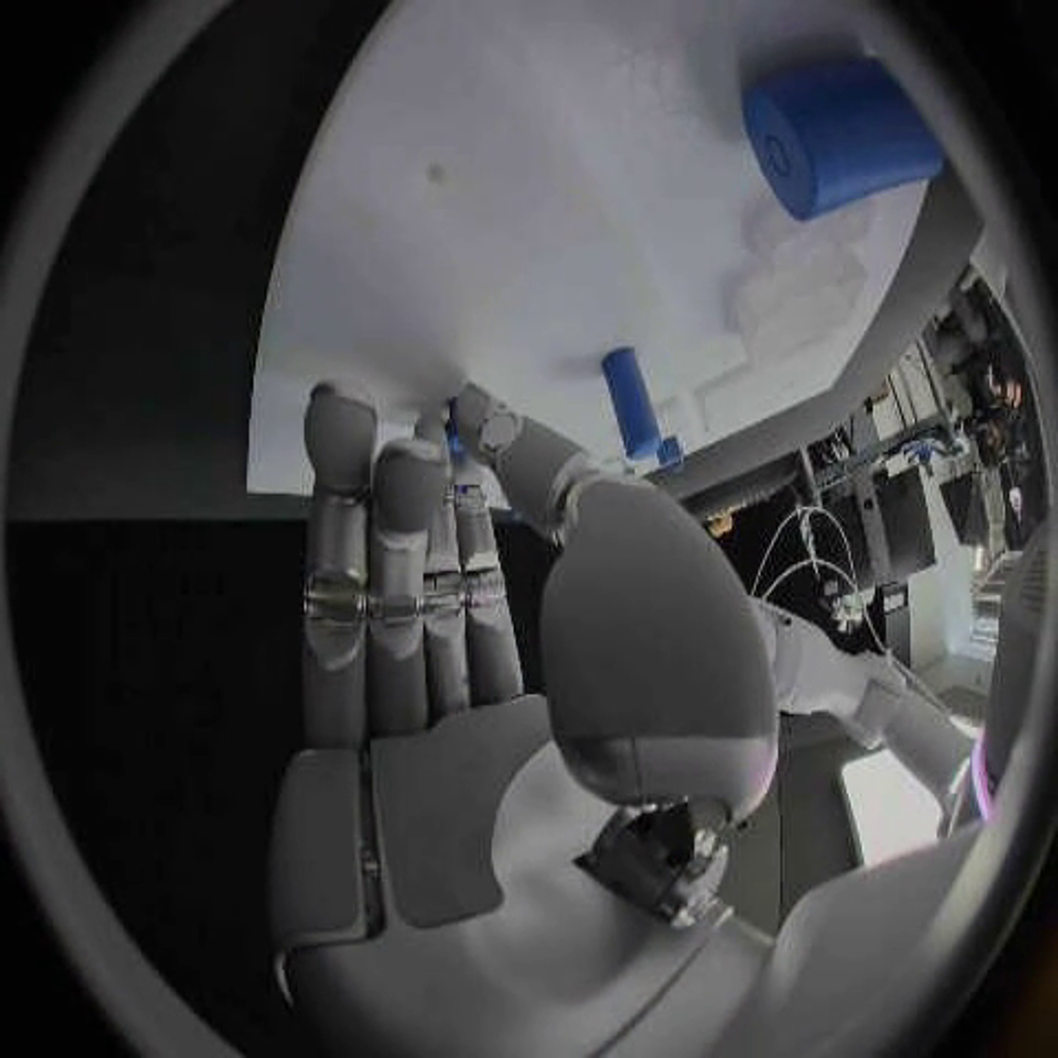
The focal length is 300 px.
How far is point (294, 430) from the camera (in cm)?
11.6
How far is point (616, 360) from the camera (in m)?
0.118
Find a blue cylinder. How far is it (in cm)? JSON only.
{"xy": [633, 408], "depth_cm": 11.2}
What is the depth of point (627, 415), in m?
0.114
